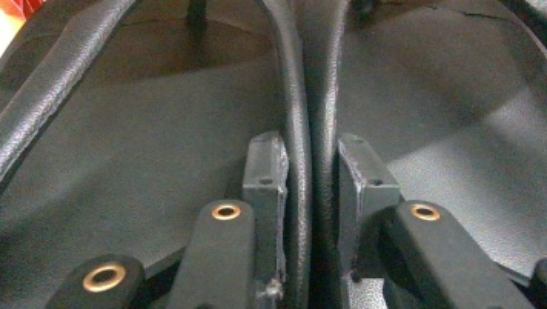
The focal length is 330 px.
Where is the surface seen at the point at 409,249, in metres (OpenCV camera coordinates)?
(0.026, 0.018, 0.065)

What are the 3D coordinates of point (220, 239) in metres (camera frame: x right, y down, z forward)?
(-0.010, 0.016, 0.064)

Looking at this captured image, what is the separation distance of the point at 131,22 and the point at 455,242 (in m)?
0.18

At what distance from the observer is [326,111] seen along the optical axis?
99 millimetres

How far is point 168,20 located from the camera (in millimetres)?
183

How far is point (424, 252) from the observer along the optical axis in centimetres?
6.1

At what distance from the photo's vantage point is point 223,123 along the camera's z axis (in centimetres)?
14.5

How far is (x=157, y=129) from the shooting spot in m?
0.14

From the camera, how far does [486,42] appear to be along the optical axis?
182 mm

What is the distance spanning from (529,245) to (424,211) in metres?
0.07

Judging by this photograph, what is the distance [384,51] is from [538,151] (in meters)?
0.08

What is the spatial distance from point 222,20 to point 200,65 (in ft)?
0.11

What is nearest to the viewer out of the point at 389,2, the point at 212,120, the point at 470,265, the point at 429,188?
the point at 470,265

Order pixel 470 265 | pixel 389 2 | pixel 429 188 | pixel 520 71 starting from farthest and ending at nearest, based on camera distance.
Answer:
pixel 389 2
pixel 520 71
pixel 429 188
pixel 470 265

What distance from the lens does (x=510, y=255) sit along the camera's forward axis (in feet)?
0.36

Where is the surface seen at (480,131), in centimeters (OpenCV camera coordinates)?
(9.5, -1.1, 15.2)

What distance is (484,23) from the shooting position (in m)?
0.19

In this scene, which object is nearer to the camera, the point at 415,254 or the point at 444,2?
the point at 415,254

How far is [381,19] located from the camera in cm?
18.7

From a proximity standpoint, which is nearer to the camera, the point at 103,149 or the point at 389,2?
the point at 103,149

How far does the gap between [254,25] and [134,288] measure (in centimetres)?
15.4

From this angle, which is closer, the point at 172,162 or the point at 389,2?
the point at 172,162
